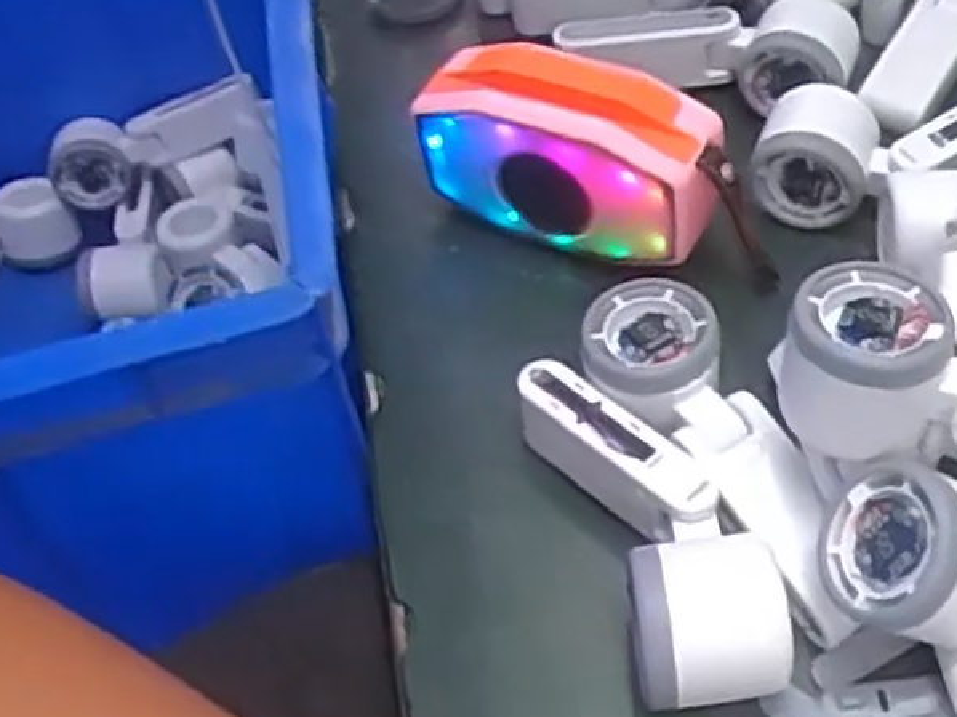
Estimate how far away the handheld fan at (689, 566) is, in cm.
46.7
